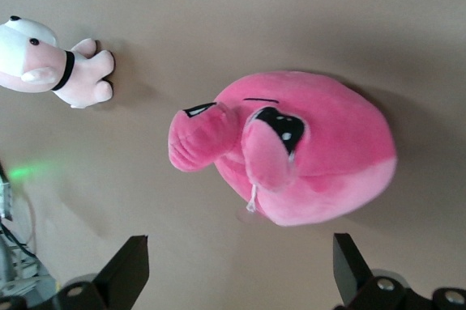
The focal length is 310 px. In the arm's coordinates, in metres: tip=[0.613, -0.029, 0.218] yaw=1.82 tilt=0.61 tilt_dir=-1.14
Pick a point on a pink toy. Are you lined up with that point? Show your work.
Pink toy: at (294, 140)
Going straight down, the gripper lands at: (311, 183)
Gap right in the picture ~ -0.006 m
Gap up in the picture ~ 0.036 m
Picture right, in the arm's axes = (cos(yaw), sin(yaw)) = (cos(1.82), sin(1.82)) = (-0.247, 0.969)
Picture up, in the arm's axes = (-sin(yaw), cos(yaw)) = (-0.969, -0.247)
Move = gap right * picture right + gap up * picture up = -0.006 * (-0.247, 0.969) + 0.036 * (-0.969, -0.247) = (-0.033, -0.015) m
Goal = tip + move = (0.613, -0.029) + (-0.033, -0.015) = (0.580, -0.044) m
Length of the move = sqrt((-0.033)**2 + (-0.015)**2) = 0.036 m
Lined up (within 0.02 m)? 0.036 >= 0.02, so no
